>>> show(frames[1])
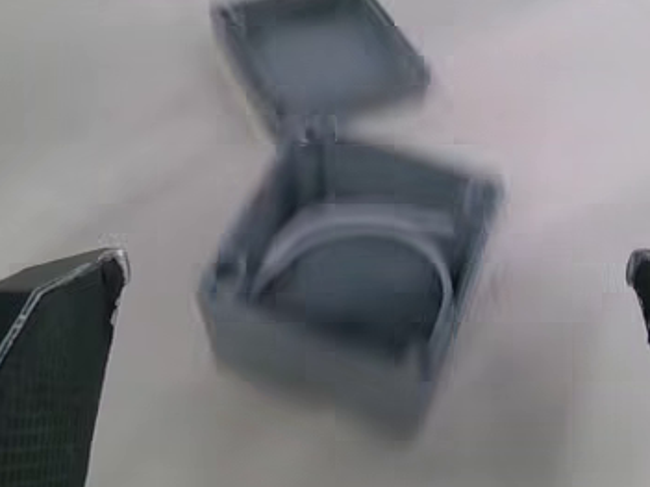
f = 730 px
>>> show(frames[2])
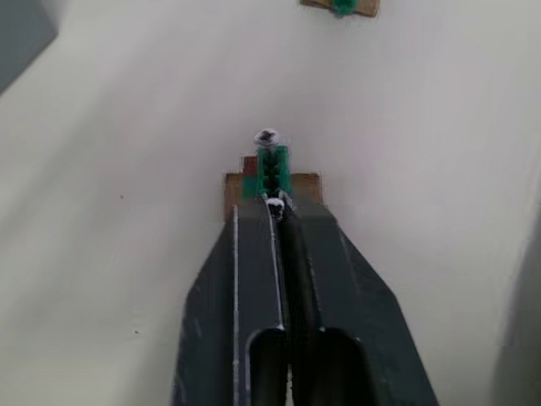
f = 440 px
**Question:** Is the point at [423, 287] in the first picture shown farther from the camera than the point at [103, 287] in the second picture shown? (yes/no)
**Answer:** yes

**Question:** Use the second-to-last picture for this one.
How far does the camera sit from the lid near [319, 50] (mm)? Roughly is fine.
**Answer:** 303

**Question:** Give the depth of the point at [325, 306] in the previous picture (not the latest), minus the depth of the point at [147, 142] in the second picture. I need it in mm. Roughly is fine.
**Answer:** 65

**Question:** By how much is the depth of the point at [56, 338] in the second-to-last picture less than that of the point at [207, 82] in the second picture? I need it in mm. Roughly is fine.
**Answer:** 55

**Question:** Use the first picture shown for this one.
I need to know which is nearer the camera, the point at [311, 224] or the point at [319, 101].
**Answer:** point at [311, 224]

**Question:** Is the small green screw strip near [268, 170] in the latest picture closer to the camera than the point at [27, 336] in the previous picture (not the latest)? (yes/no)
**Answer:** no

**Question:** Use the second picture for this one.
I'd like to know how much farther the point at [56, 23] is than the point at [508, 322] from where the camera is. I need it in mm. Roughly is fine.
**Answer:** 35

